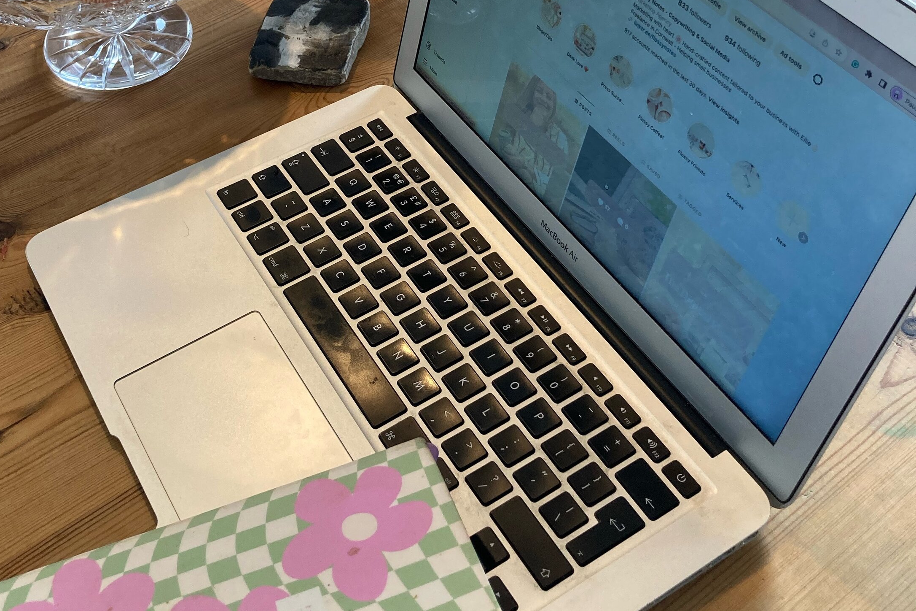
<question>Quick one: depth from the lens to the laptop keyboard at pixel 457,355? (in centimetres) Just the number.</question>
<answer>69.4</answer>
